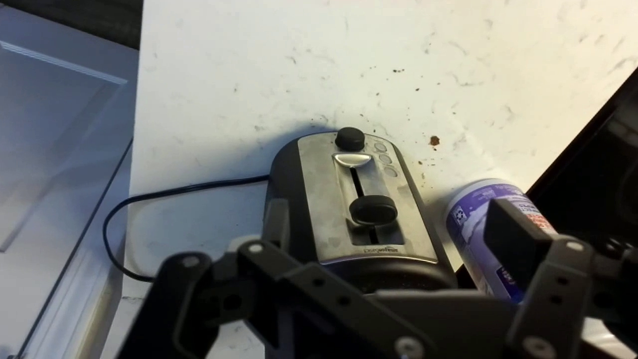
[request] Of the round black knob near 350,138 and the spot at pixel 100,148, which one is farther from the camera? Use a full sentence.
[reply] Comparing the spot at pixel 100,148 with the round black knob near 350,138, the object at greater depth is the spot at pixel 100,148.
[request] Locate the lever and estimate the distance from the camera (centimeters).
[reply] 374,209, 27.1 centimetres
